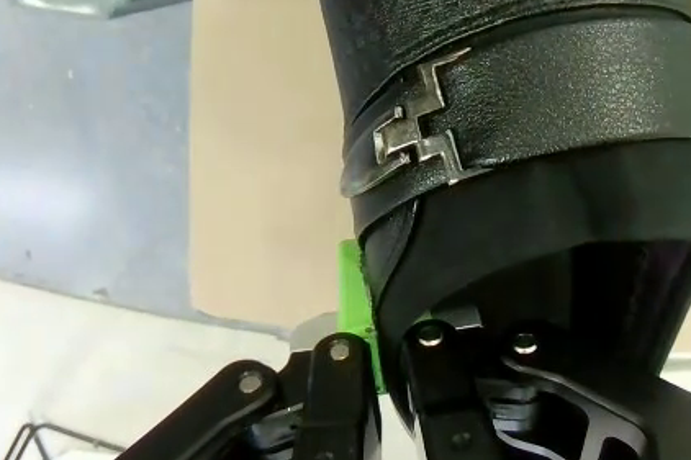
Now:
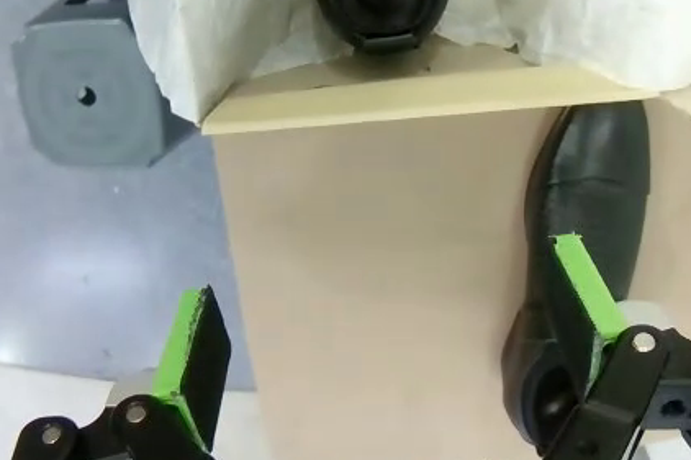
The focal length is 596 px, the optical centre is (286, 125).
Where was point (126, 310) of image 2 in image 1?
[59, 209]
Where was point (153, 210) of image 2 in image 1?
[105, 101]
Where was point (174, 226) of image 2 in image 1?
[123, 122]
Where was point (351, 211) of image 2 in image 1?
out of view
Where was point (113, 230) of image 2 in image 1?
[61, 118]
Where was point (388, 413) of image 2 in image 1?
[337, 239]
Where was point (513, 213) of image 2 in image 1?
out of view
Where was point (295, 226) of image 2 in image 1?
out of view
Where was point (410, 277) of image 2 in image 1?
hidden
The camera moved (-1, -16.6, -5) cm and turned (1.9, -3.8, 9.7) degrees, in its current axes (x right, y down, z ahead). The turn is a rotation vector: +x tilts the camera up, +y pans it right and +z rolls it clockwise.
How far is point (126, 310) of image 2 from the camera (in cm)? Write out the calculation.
In image 1: (59, 209)
Lens distortion: too large to triangulate
Depth by eye ≈ 169.2 cm
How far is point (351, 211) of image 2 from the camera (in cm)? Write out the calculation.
In image 1: out of view, so can't triangulate
Depth by eye ≈ 40.7 cm
